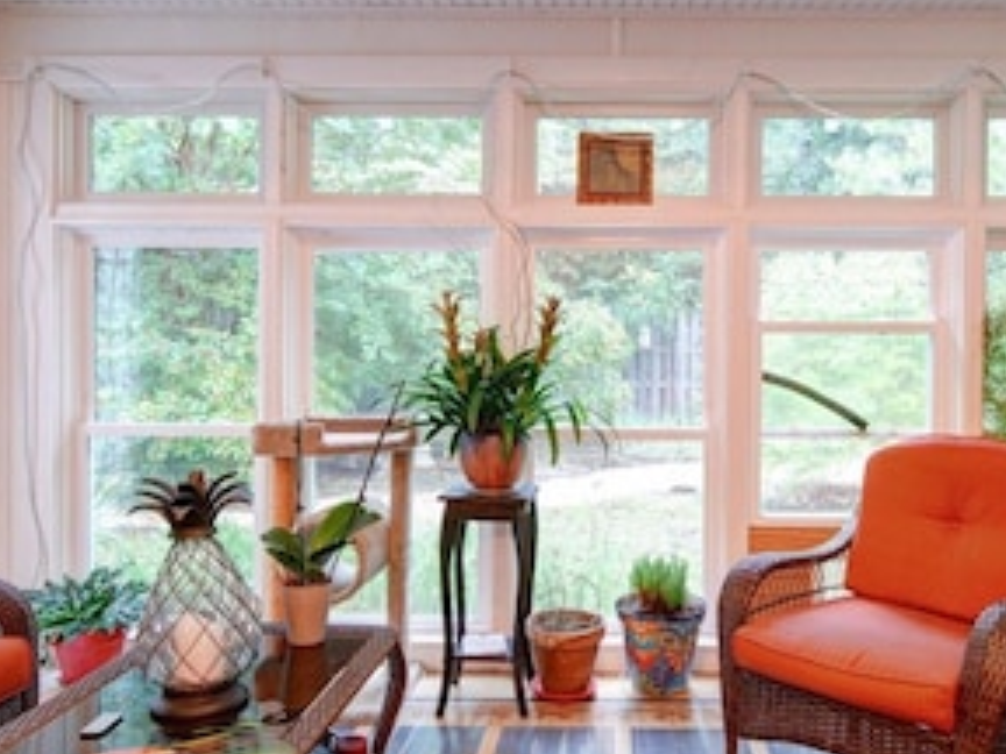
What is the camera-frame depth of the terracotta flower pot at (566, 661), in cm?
278.7
